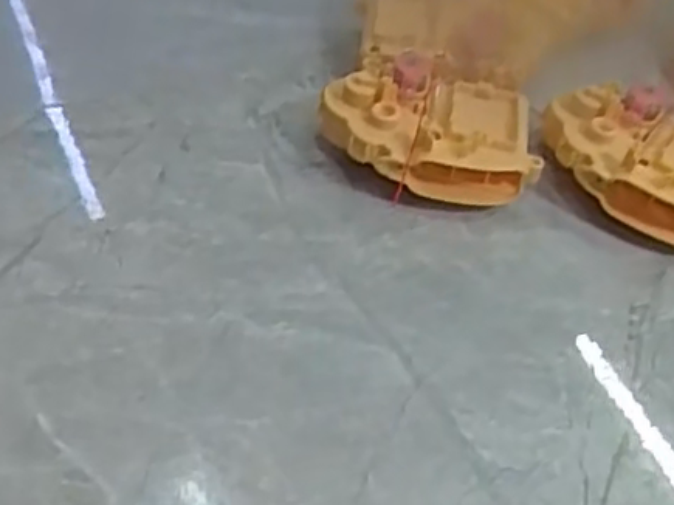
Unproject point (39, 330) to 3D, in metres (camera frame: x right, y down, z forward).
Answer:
(-0.119, 0.031, 0.381)

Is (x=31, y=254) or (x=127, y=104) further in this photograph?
(x=127, y=104)

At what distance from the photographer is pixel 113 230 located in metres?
0.419

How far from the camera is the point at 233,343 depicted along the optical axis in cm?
38.7

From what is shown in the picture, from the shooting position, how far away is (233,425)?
358mm

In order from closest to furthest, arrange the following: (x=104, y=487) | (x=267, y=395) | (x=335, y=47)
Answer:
(x=104, y=487), (x=267, y=395), (x=335, y=47)

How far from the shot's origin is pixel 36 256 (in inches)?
16.04

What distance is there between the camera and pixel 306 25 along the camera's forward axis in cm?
54.4

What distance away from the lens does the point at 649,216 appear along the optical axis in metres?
0.432

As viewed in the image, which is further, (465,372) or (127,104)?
(127,104)

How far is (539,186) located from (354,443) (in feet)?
0.561

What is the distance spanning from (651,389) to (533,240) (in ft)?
0.287

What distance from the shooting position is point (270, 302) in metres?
0.400

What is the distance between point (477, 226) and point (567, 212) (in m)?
0.047

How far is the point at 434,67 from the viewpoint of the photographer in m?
0.472

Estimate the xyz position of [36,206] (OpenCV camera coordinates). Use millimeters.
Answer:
(-133, -20, 423)

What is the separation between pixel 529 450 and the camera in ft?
1.182

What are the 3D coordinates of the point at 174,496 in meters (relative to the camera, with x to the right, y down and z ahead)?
(-0.058, 0.086, 0.335)

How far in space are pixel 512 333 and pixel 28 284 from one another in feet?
0.670

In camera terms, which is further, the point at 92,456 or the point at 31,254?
the point at 31,254

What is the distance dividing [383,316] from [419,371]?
0.104 feet

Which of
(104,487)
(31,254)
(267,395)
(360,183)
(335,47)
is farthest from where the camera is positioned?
(335,47)

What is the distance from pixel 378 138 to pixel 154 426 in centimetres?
16.7
